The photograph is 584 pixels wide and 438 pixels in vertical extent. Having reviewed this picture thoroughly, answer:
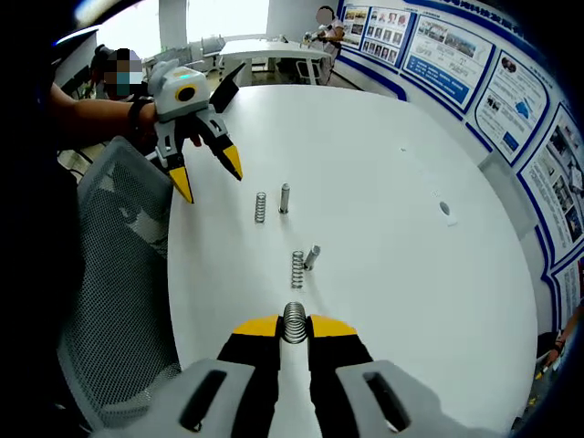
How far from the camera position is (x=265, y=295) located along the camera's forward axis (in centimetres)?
24.3

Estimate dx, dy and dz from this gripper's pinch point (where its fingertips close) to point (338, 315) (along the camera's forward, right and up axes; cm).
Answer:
(11.3, 5.5, -6.0)

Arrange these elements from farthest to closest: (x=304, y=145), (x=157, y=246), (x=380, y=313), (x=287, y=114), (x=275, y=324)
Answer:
(x=287, y=114) → (x=304, y=145) → (x=157, y=246) → (x=380, y=313) → (x=275, y=324)

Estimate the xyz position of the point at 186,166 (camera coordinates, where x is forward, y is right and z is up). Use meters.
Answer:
(0.349, -0.230, 0.126)

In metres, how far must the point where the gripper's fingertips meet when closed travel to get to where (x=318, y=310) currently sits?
0.127

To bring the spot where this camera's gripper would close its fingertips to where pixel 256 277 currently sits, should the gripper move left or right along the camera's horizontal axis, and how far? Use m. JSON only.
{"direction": "left", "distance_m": 0.057}

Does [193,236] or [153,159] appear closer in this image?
[193,236]

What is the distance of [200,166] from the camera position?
1.153 feet

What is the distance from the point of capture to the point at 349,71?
2.655 meters

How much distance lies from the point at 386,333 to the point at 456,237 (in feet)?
0.971

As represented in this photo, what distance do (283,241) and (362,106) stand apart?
24.93 inches

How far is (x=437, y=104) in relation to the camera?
1448mm

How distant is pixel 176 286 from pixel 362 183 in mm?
379

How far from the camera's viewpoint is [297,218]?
31.0 centimetres

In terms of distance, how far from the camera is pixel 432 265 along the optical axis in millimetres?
292

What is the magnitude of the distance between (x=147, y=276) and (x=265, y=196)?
0.771 ft

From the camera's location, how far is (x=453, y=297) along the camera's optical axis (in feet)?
0.854

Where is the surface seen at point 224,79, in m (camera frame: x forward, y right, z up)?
(0.400, -0.197, 0.409)

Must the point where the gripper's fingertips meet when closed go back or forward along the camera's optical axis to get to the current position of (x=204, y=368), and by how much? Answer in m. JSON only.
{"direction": "back", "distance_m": 0.079}

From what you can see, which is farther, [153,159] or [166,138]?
[153,159]

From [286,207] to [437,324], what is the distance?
33.5 cm

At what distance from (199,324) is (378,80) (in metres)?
3.382

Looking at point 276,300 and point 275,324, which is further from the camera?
point 276,300

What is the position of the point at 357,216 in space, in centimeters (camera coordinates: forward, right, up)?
(32.5, 10.8, 1.6)

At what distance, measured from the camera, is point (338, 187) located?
14.01 inches

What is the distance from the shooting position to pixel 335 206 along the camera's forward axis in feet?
1.084

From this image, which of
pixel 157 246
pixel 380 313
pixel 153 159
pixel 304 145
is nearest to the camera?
pixel 380 313
